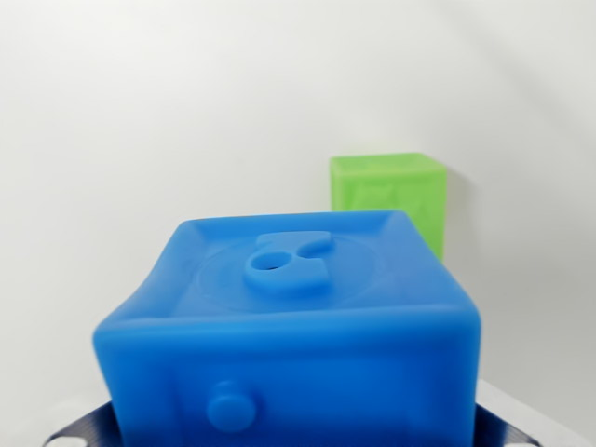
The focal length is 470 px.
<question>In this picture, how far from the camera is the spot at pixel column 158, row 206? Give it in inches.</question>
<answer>11.1</answer>
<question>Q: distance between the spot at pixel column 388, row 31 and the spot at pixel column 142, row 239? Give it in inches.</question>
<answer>7.3</answer>
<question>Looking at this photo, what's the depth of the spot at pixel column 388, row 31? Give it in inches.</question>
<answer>10.1</answer>
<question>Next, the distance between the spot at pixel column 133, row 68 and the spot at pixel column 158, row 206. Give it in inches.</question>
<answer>3.1</answer>
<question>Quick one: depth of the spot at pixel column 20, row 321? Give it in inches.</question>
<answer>11.9</answer>
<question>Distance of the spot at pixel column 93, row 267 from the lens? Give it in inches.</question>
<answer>11.5</answer>
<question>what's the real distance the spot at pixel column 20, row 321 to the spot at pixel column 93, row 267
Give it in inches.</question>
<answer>2.5</answer>
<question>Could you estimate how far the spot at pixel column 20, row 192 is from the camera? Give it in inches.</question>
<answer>11.0</answer>
